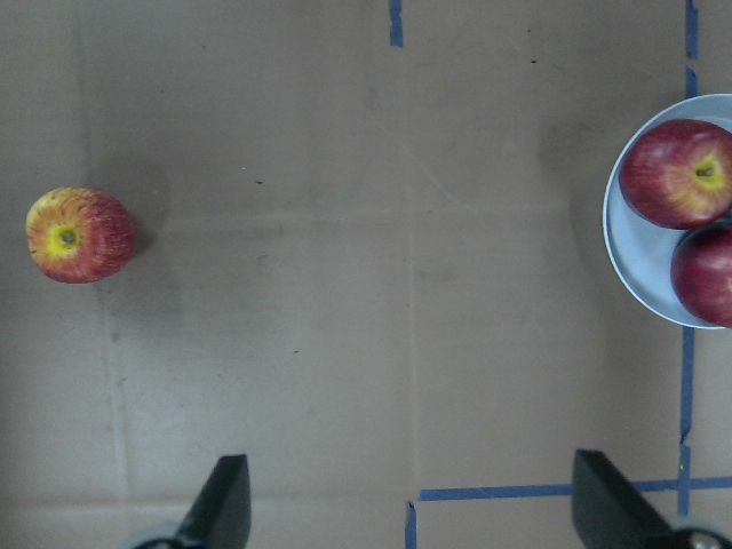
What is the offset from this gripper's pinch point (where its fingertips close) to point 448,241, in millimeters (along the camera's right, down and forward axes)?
(54, -86, 273)

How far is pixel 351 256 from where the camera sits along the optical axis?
0.434m

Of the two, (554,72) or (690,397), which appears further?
(690,397)

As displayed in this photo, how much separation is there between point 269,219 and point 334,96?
0.110 meters

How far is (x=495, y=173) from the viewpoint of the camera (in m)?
0.428

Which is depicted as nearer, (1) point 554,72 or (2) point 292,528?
(1) point 554,72

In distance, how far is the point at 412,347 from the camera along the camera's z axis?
1.449 feet

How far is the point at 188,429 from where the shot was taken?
44.7cm

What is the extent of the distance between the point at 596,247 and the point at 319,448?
11.20 inches

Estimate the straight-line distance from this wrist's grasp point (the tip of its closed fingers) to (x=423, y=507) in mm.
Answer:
329

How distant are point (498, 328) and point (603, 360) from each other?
0.093 meters

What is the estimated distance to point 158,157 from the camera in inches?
16.71

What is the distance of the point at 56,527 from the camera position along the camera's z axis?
0.455m

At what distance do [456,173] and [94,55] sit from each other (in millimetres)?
301

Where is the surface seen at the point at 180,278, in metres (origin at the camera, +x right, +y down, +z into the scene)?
(-0.153, 0.002, 0.434)

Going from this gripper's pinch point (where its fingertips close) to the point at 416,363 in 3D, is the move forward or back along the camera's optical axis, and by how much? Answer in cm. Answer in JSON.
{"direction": "forward", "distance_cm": 28.3}

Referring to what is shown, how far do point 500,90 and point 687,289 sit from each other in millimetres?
208

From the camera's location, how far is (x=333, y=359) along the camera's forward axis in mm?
442

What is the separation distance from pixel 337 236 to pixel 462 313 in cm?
12.1

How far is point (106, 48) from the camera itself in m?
0.415

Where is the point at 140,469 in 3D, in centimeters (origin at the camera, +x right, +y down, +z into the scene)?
(-19.3, 16.4, 45.0)

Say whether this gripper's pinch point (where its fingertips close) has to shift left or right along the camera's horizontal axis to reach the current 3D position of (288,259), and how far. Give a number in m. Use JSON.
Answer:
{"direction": "left", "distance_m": 0.076}

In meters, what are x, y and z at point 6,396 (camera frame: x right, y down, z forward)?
(-0.303, 0.101, 0.443)

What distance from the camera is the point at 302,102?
421 millimetres
